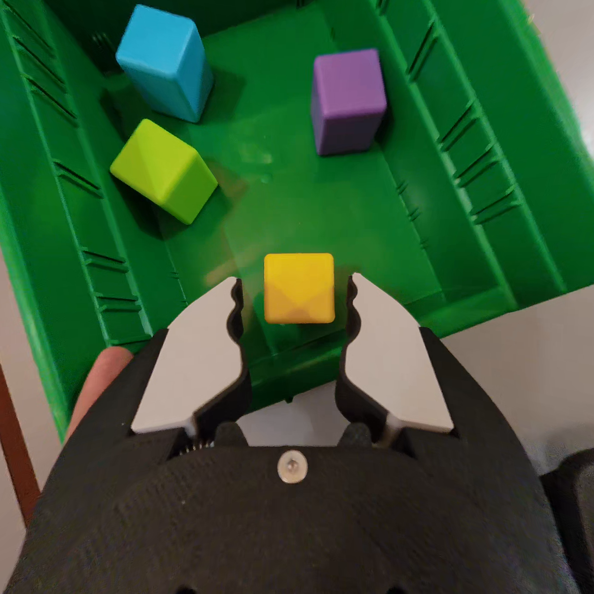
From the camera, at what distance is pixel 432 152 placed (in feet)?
0.494

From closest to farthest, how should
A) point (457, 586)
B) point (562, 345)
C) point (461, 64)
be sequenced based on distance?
point (457, 586) < point (461, 64) < point (562, 345)

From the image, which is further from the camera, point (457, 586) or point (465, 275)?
point (465, 275)

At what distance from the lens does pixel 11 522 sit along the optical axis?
0.184 m

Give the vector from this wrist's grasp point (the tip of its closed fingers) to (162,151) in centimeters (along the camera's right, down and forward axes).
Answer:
(-8.1, -8.0, 0.9)

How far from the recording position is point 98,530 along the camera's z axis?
42mm

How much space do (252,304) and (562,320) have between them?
232mm

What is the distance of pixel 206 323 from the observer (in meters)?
0.093

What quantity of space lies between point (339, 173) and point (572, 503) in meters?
0.256

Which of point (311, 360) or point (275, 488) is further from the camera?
point (311, 360)

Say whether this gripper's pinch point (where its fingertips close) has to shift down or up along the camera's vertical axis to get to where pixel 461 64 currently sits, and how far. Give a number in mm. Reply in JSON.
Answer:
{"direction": "up", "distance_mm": 102}

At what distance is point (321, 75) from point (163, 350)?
18.2 cm

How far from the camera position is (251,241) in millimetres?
193

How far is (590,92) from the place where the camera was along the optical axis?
0.653 feet

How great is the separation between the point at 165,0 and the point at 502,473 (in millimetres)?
307

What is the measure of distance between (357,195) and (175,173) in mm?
128

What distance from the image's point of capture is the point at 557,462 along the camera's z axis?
178mm

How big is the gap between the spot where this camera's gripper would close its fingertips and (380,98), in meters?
0.126

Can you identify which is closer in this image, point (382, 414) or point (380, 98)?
point (382, 414)

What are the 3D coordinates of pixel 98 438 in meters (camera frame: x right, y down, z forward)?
(-0.046, 0.033, 0.058)

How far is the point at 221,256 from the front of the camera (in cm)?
19.2

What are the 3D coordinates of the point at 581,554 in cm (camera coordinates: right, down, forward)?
(16.0, 14.5, 14.0)

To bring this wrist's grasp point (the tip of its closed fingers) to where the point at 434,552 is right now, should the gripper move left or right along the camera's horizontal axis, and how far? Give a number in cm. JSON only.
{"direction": "right", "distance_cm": 2.3}

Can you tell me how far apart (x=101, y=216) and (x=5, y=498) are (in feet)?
0.747

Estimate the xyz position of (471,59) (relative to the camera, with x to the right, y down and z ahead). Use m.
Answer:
(0.080, -0.109, 0.115)

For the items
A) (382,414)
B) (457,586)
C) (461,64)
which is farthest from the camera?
(461,64)

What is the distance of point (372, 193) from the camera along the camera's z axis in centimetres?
19.4
